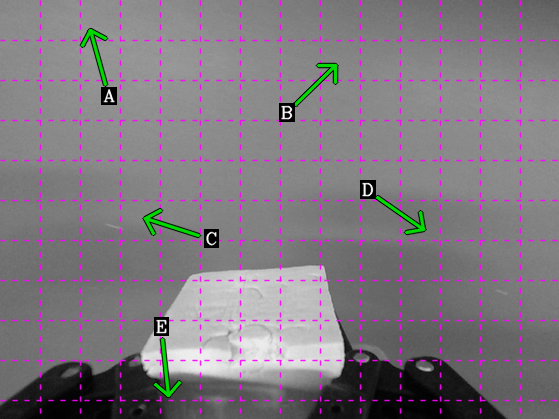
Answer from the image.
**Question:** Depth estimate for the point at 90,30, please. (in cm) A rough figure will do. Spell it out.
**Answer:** thirty centimetres

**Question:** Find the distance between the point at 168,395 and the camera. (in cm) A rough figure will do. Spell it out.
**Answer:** eleven centimetres

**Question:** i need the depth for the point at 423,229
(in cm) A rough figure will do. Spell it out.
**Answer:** thirty-five centimetres

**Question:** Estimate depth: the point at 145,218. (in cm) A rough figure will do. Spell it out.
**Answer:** thirty-five centimetres

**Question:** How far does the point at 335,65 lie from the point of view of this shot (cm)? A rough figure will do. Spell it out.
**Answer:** thirty-one centimetres

